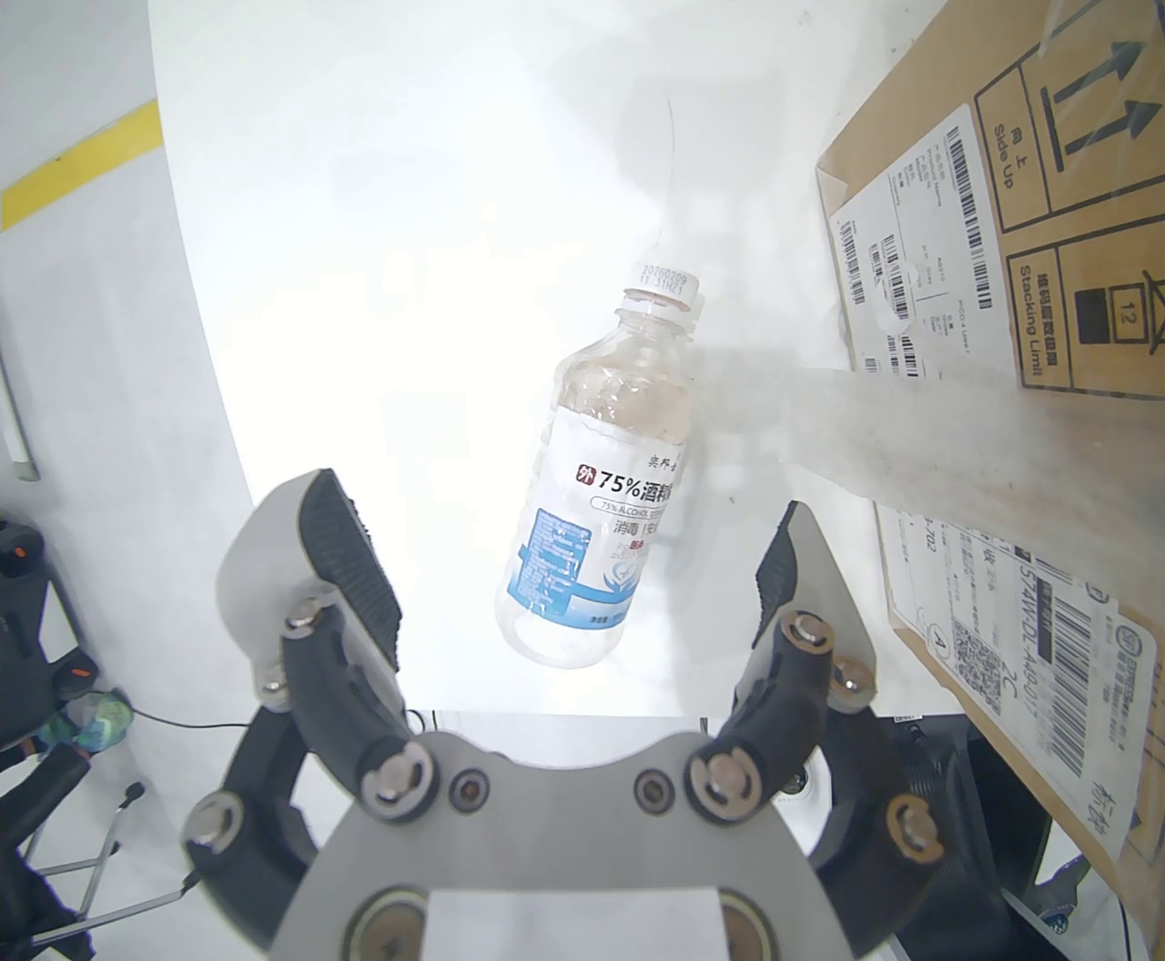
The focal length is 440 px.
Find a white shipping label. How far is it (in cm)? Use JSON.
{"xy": [916, 248], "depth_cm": 13.0}
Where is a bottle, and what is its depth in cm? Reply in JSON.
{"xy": [608, 469], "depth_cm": 17.0}
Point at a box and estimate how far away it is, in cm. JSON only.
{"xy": [993, 195], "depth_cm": 9.3}
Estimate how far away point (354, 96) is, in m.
0.206
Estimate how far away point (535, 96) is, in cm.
19.4
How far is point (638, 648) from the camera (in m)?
0.262
